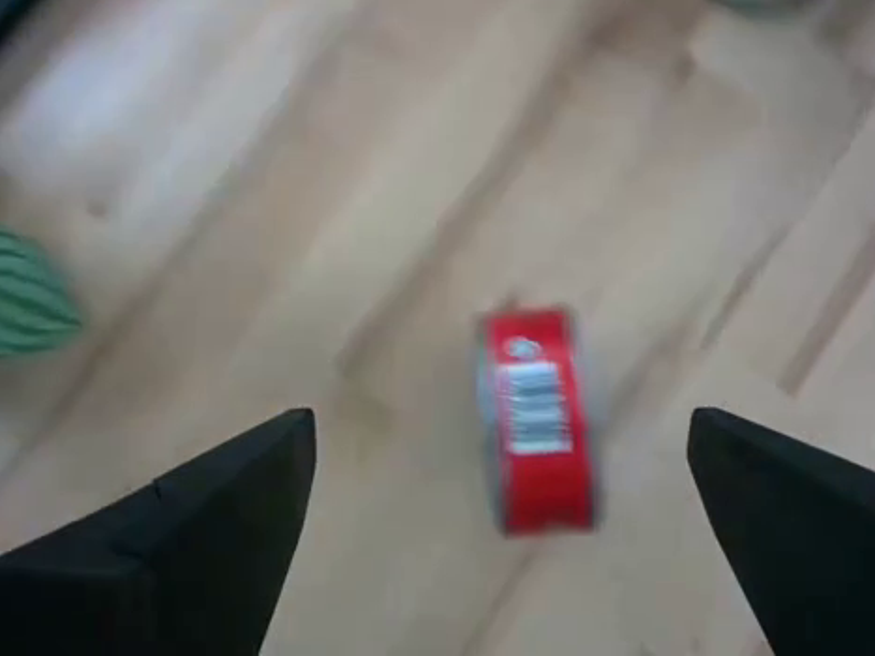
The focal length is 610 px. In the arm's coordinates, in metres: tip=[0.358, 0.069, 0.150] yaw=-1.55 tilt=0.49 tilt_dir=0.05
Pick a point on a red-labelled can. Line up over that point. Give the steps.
Red-labelled can: at (538, 418)
Where the gripper would land: (488, 422)
Gap right in the image ≈ 0.016 m
Gap up in the image ≈ 0.002 m
Image right, in the arm's axes = (cos(yaw), sin(yaw)) = (cos(-1.55), sin(-1.55)) = (0.021, -1.000)
Image up, in the arm's axes = (-sin(yaw), cos(yaw)) = (1.000, 0.021)
Move = gap right × image right + gap up × image up = 0.016 × (0.021, -1.000) + 0.002 × (1.000, 0.021) = (0.002, -0.016) m
Target = tip + move = (0.358, 0.069) + (0.002, -0.016) = (0.360, 0.053) m
Distance to move = √(0.002² + (-0.016)²) = 0.016 m
Already lined up (within 0.02 m)? 0.016 < 0.02, so yes
